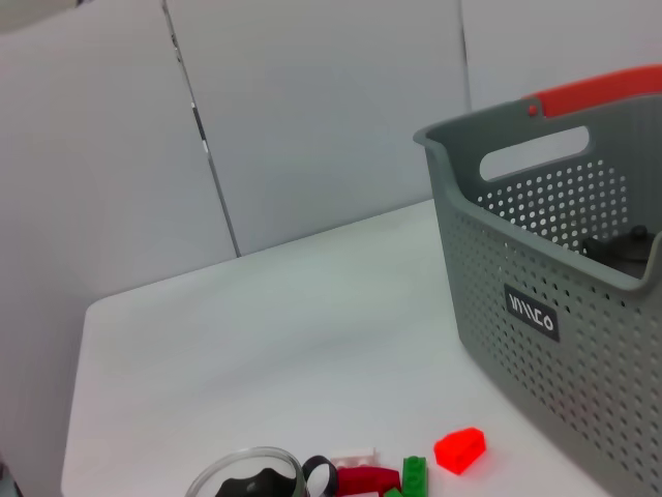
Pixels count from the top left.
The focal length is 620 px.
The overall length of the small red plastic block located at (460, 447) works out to 3.7 centimeters.
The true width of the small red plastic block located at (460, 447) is 2.4 centimeters.
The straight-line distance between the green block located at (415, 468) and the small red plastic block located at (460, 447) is 3.5 centimeters.
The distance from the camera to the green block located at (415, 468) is 43.6 centimeters.
